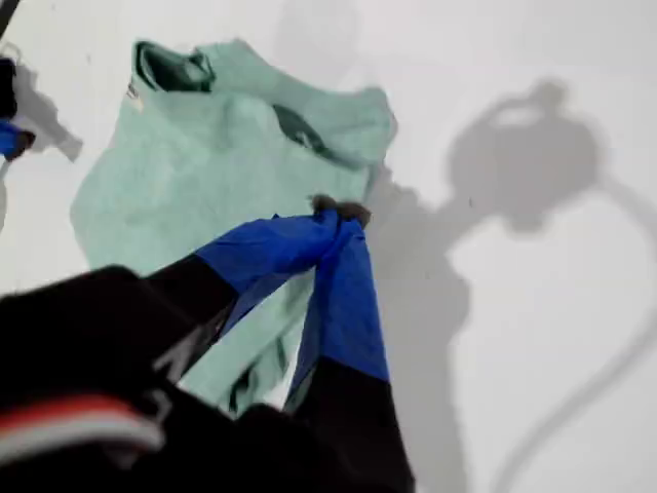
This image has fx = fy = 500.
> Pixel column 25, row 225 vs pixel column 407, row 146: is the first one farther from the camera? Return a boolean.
true
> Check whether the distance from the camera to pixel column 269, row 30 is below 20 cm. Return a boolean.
false
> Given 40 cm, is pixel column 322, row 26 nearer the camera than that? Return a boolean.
true
